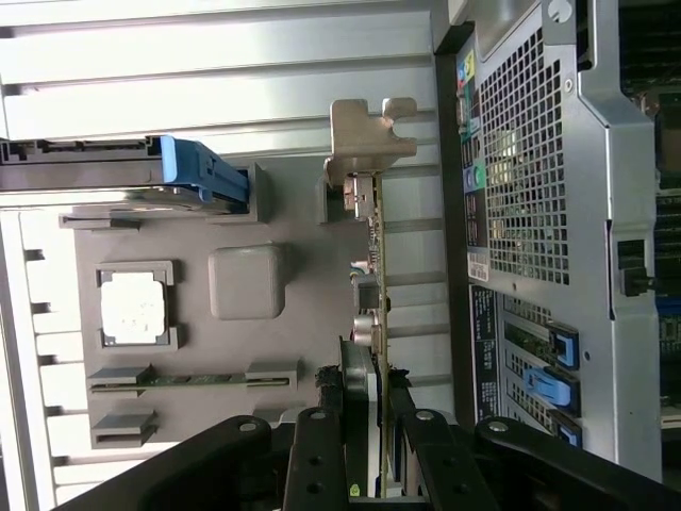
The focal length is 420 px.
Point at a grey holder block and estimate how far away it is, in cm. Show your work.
Location: (119, 430)
Edge pixels: (122, 414), (123, 447)
Span in pixels = sqrt((123 - 122)**2 + (447 - 414)**2) = 33 px
Actual span ~ 2.4 cm
Depth = focal length * actual span / span in pixels = 420 * 2.4 / 33 = 30.5 cm
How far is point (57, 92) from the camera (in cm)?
30.2
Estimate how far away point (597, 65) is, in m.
0.156
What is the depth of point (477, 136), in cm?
26.1
